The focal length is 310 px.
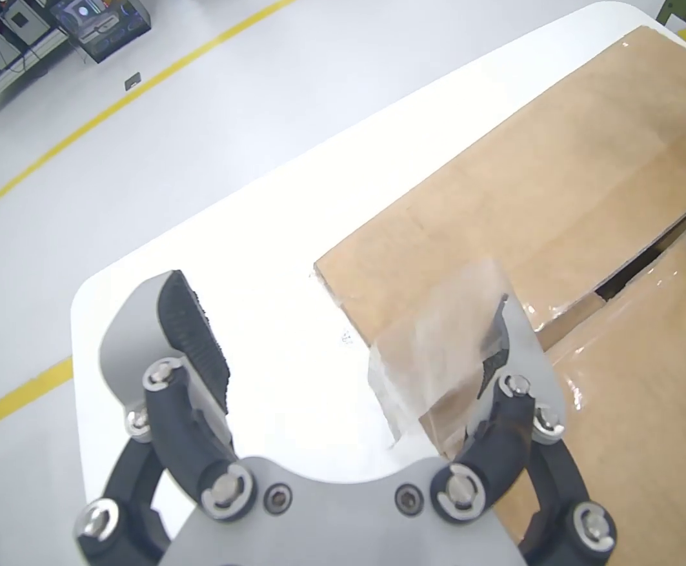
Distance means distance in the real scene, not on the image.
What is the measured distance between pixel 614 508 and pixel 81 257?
1.893 m

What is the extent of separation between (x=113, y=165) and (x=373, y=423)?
1927 mm

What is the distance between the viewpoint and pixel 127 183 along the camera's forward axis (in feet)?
4.922

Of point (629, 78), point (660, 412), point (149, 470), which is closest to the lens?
point (149, 470)

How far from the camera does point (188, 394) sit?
0.249 feet

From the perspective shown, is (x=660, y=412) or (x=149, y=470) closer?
(x=149, y=470)

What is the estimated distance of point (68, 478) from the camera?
108.4cm

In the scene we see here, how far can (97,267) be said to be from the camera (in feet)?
4.501

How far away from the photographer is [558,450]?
79 mm

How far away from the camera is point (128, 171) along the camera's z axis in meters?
1.528

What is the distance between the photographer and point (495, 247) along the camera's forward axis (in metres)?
0.181

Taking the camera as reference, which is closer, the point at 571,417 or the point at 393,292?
the point at 571,417

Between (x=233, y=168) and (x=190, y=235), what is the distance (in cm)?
100.3

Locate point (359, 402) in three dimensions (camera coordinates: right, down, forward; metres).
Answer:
(0.018, 0.129, 0.333)

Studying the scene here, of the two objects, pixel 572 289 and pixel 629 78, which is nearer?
pixel 572 289

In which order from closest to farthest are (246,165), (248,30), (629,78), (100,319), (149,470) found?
(149,470) → (629,78) → (100,319) → (246,165) → (248,30)

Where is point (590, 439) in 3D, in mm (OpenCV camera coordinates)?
(115, 72, 135)

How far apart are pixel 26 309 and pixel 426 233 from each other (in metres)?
2.010

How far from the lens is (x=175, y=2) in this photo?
1.994 metres

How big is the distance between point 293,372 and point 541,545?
31.8cm

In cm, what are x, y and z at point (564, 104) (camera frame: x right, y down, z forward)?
(15.2, -12.2, 19.9)

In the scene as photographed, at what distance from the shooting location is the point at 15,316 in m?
1.425

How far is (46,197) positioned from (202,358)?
230.5cm
